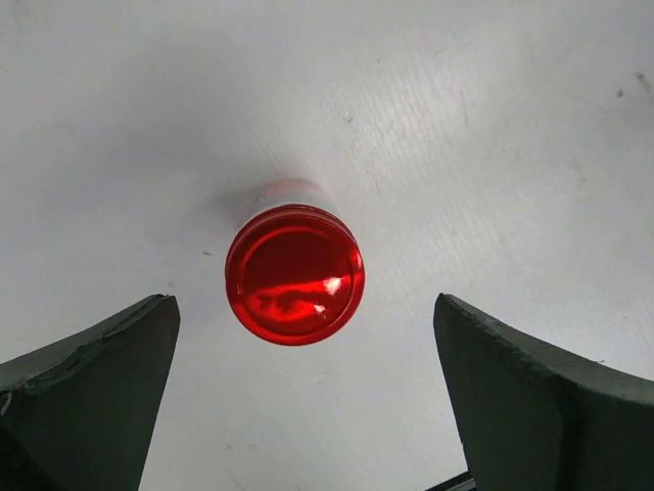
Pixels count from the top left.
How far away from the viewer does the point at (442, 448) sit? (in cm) 37.5 cm
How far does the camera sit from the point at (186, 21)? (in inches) 11.1 in
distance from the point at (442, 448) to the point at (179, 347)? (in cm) 23.4 cm
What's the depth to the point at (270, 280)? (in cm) 19.7 cm
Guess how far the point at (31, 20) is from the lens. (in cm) 27.5 cm
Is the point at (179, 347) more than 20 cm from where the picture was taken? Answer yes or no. Yes
